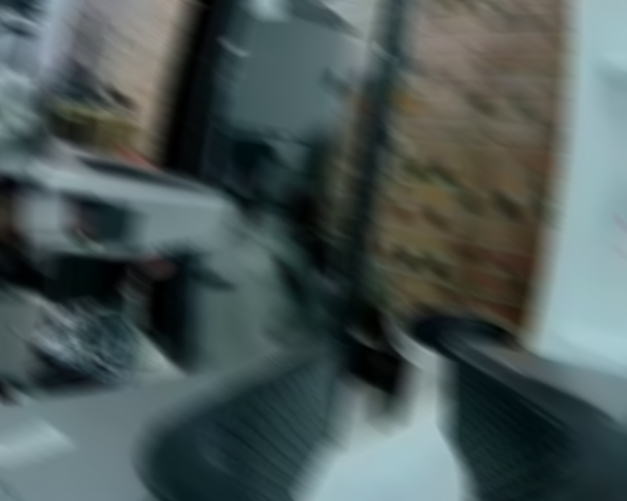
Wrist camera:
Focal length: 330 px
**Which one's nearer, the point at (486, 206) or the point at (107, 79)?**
The point at (486, 206)

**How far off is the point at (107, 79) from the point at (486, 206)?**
~323.1 cm

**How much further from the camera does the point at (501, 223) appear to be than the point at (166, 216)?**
~49.9 cm

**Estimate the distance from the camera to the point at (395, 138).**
~81.2 cm

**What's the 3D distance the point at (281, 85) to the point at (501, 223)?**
~56.4 cm

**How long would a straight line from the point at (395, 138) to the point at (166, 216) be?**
~76.6 cm

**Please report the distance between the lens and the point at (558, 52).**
~50.7 cm

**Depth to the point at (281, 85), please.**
~59.9 cm

